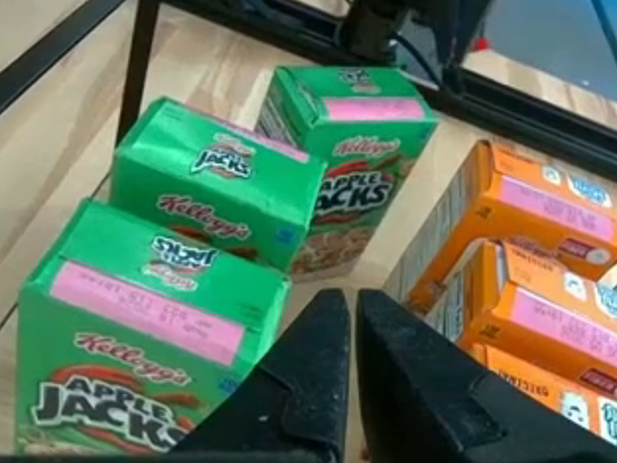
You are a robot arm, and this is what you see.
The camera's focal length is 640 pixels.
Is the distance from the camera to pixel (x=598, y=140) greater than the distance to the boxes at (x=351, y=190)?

yes

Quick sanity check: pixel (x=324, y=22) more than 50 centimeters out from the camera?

yes

